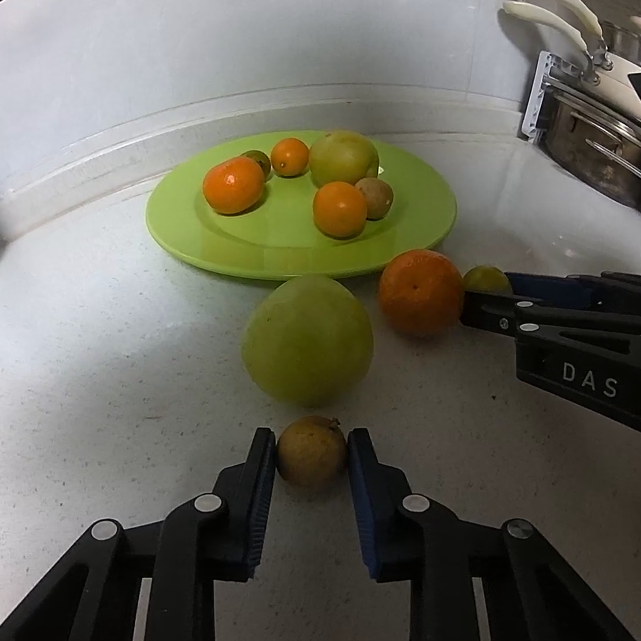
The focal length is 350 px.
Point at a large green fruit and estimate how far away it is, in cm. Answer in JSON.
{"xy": [307, 340], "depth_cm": 11.5}
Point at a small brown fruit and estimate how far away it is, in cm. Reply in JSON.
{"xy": [313, 444], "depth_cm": 11.0}
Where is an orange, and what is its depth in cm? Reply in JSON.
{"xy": [420, 289], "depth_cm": 14.3}
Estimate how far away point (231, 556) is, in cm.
6.4
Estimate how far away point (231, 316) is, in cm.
17.7
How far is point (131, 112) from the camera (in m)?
0.237
